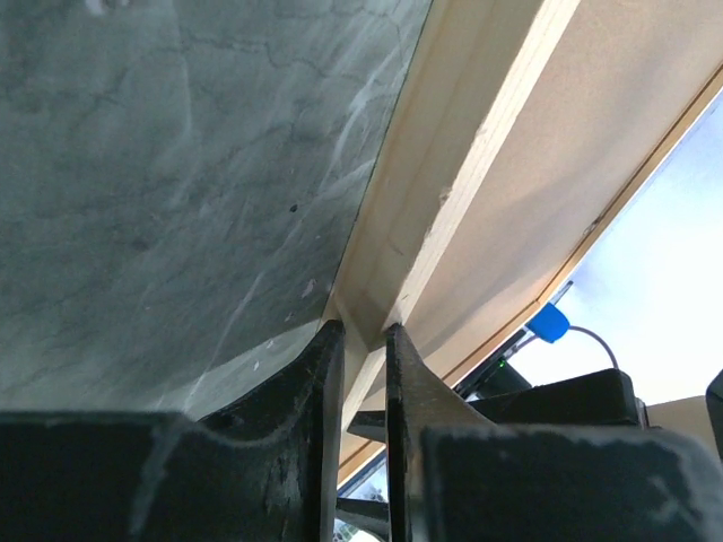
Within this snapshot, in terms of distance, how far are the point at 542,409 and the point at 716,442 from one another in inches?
2.52

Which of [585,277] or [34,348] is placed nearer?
[34,348]

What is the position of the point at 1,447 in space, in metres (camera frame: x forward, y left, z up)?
(0.034, 0.024, -0.012)

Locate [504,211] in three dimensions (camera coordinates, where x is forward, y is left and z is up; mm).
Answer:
(203, -61, 25)

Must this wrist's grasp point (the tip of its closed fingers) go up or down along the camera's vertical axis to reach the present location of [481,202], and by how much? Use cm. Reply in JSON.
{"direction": "up", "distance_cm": 4.3}

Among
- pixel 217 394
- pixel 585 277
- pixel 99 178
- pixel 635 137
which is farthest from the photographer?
pixel 585 277

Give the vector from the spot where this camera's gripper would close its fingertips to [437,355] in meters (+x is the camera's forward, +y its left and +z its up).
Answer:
(0.176, -0.050, -0.038)

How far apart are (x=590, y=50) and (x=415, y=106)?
0.084 meters

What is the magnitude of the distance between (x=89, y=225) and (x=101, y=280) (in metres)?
0.012

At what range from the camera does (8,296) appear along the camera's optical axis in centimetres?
7.1

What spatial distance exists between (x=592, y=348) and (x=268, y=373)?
2.793 feet

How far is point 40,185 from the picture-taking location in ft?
0.206

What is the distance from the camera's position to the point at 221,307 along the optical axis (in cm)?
11.2

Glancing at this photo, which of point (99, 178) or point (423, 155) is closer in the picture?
point (99, 178)

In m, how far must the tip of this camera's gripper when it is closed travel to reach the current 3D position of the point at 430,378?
0.054

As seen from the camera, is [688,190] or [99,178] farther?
[688,190]

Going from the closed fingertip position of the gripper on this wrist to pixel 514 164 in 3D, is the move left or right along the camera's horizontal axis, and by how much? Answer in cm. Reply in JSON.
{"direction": "right", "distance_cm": 5.4}

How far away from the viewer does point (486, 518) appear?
30 millimetres

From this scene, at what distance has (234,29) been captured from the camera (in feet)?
0.217

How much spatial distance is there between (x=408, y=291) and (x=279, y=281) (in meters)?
0.033

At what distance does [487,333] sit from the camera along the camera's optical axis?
409 millimetres

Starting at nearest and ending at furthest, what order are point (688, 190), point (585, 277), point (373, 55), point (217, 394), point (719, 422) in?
point (373, 55)
point (217, 394)
point (719, 422)
point (688, 190)
point (585, 277)

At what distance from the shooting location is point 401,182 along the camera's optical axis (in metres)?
0.111

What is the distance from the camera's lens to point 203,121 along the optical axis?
7.3 centimetres

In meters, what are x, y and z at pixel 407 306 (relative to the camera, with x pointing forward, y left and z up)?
(0.134, -0.013, -0.010)

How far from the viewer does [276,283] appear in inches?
4.76

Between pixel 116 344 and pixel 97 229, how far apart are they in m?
0.030
